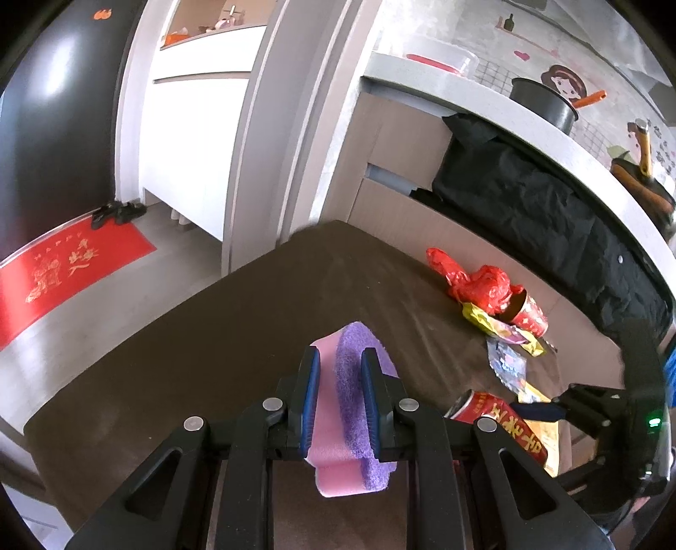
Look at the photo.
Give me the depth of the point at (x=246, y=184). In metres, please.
I'd say 0.414 m.

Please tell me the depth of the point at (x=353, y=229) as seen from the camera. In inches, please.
Roughly 18.8 in.

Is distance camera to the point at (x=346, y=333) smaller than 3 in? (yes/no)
no

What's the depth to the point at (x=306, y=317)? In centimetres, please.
I'd say 27.0 cm.

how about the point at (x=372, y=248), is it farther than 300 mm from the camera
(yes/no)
yes

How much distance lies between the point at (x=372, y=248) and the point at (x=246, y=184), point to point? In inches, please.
Estimated: 9.8 in.

